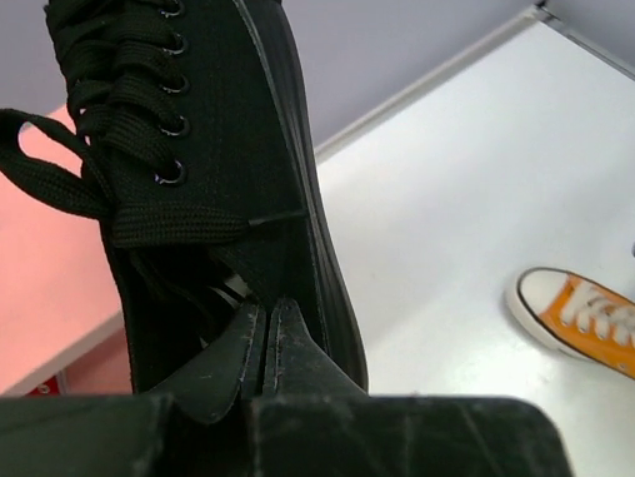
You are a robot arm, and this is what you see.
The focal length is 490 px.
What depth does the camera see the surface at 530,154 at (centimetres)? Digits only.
67.1
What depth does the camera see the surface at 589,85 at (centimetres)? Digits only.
70.5
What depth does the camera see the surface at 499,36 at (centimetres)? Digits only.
77.9
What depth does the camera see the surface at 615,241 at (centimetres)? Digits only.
59.5
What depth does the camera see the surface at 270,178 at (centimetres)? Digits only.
14.9
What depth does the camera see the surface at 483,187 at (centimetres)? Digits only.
66.1
